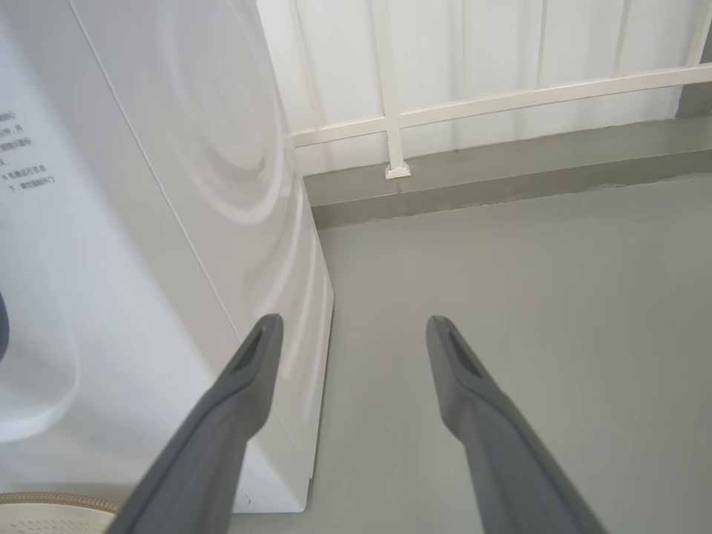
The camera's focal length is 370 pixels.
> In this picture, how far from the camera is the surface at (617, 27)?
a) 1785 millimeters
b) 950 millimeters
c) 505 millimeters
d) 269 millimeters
b
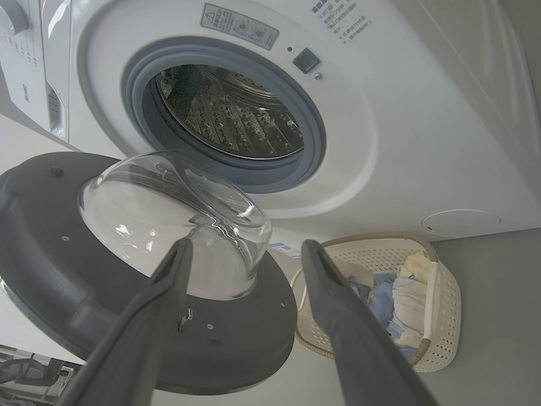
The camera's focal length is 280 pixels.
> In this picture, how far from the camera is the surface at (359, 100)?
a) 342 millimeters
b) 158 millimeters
a
